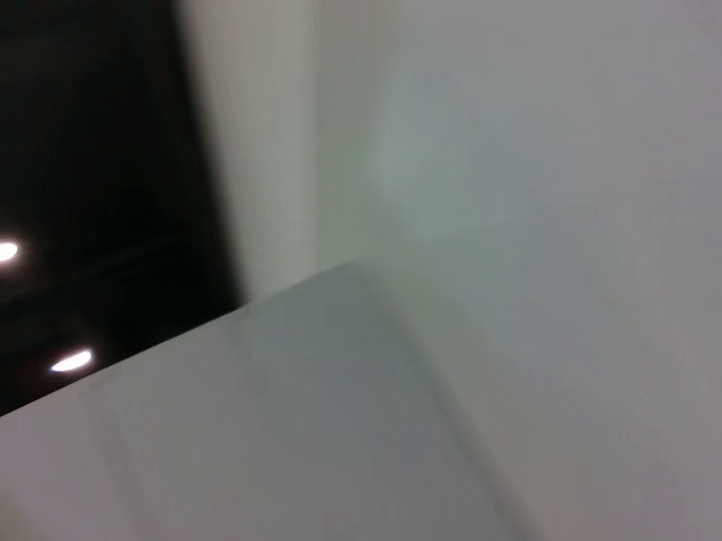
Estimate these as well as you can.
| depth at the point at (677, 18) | 2 ft |
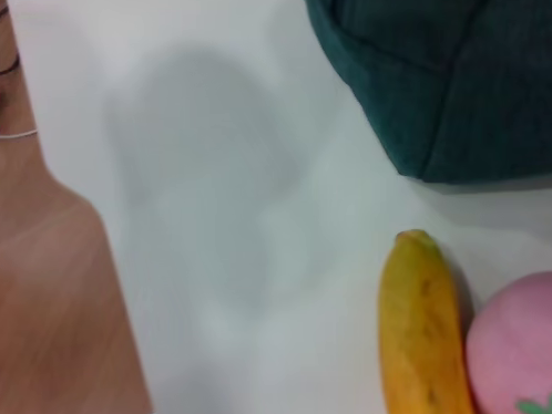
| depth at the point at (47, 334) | 4 ft |
